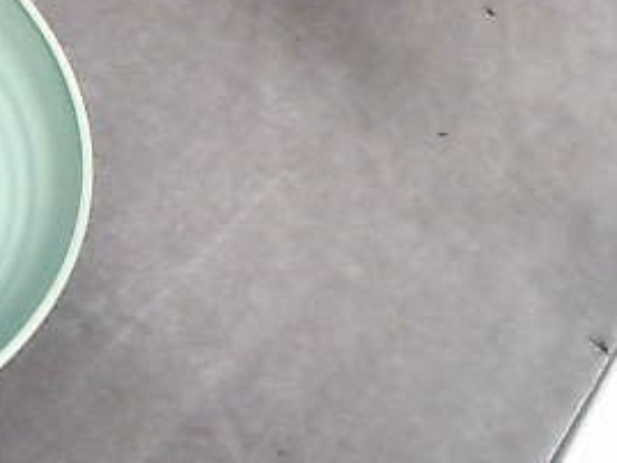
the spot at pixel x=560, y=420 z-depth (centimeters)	39.9
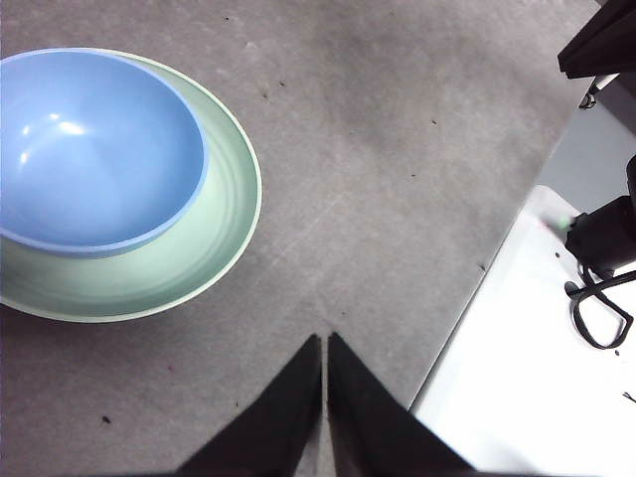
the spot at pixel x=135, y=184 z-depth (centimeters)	28.8
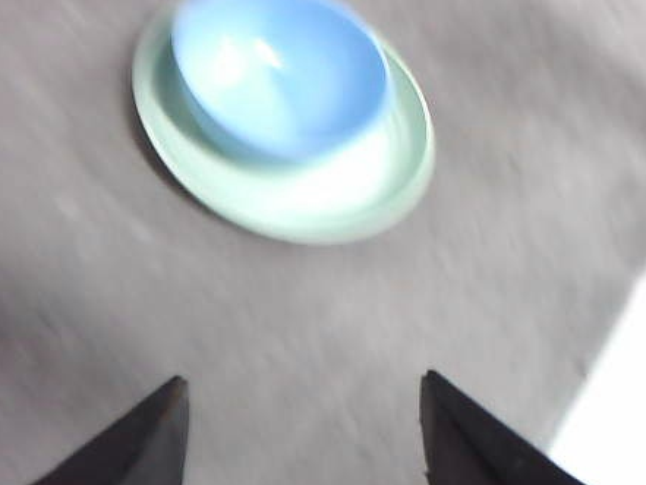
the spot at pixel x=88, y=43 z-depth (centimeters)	43.5
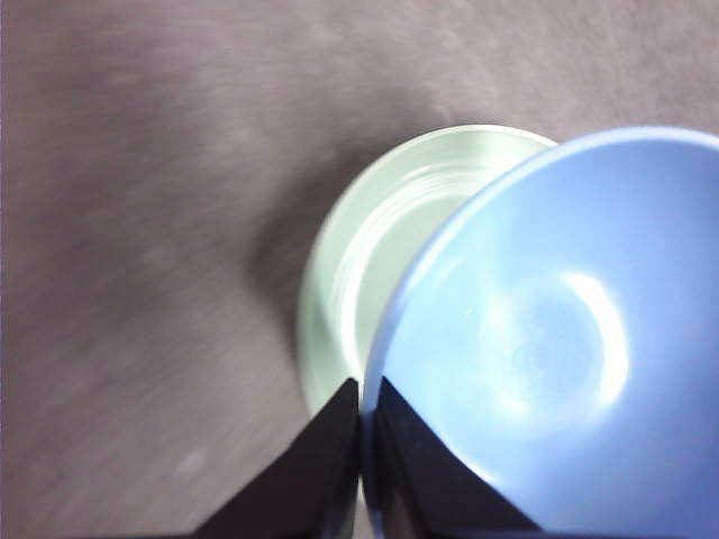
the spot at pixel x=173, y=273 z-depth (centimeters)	22.9
